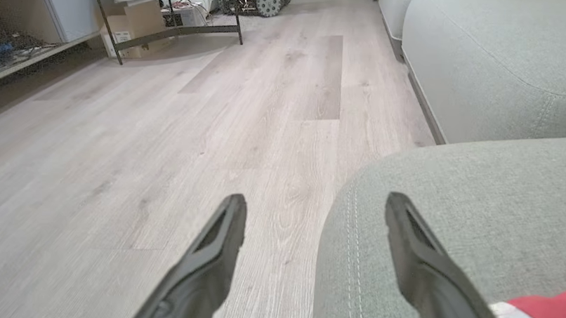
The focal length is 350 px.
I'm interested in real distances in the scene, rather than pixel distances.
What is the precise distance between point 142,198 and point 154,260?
24.8cm

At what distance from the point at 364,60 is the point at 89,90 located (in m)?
1.36

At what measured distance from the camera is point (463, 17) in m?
0.84

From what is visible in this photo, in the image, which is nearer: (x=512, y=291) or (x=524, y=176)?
(x=512, y=291)

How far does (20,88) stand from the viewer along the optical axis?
1.97 meters

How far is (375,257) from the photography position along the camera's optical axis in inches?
10.20

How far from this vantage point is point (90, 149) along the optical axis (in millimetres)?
1248

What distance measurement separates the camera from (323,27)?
241.4 cm

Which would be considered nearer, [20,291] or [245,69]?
[20,291]

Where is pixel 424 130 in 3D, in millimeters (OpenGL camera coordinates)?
(447, 87, -1075)

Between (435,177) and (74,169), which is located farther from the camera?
(74,169)

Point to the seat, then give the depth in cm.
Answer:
(530, 204), 25.6 cm

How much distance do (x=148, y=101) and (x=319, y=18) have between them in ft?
5.38

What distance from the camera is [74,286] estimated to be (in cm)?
73.5

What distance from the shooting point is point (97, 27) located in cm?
215.1

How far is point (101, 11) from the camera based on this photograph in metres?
1.95

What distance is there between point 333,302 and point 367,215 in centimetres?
8.2

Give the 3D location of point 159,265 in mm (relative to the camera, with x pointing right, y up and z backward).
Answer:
(-251, -217, -750)
